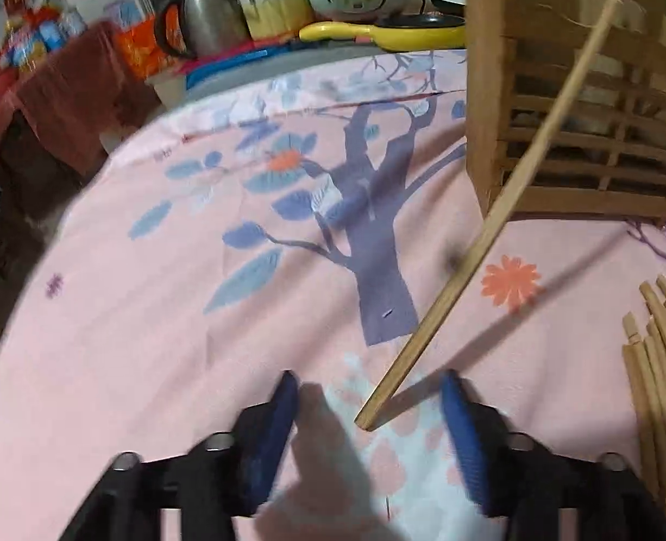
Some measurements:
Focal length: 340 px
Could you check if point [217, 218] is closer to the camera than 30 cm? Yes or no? yes
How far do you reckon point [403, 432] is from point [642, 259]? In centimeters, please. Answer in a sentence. As the crow flies, point [403, 432] to point [642, 259] is 16.5 cm.
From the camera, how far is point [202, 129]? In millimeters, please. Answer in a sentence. The camera sees point [202, 129] at a depth of 314 mm.
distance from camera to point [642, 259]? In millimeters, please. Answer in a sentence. The z-distance from the camera to point [642, 259] is 128 mm.
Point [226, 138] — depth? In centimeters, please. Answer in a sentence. In camera coordinates, point [226, 138] has a depth of 28.8 cm.
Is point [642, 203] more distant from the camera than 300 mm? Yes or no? no
